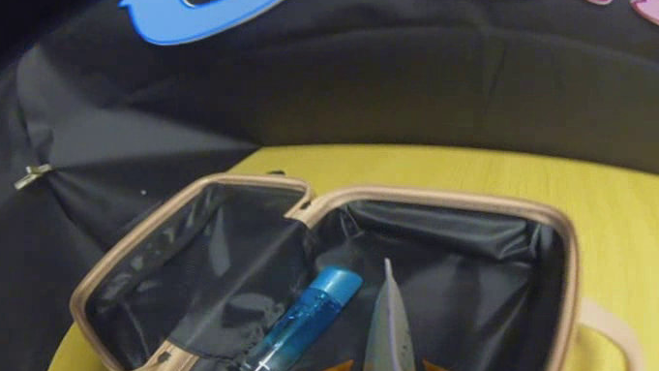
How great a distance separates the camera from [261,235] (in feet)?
0.88

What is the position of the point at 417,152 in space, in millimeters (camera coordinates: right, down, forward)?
(137, -65, 457)

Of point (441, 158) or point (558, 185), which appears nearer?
point (558, 185)

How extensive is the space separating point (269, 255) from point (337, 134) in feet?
1.08

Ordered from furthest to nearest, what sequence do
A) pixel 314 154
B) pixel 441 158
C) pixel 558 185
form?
pixel 314 154 > pixel 441 158 > pixel 558 185

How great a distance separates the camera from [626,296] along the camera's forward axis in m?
0.14

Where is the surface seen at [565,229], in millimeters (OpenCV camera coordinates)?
(174, 23, 164)

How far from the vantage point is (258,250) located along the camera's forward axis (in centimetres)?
24.6

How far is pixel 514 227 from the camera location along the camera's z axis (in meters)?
0.20

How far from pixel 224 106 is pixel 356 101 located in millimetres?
272

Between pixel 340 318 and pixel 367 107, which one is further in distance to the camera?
pixel 367 107

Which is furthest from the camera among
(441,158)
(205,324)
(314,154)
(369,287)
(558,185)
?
(314,154)

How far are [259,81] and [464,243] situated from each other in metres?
0.42

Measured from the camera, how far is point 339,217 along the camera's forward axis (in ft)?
0.96

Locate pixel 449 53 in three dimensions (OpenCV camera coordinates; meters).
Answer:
(0.128, -0.198, 0.297)

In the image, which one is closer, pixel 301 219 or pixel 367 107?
pixel 301 219

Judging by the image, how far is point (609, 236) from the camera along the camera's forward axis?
0.21m

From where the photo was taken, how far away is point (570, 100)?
252 millimetres

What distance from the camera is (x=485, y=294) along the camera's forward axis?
7.69 inches

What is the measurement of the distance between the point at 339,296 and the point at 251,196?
0.608 ft

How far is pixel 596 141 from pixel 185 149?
30.83 inches

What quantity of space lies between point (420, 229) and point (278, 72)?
1.146 feet

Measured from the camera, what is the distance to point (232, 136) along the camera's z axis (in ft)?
2.05
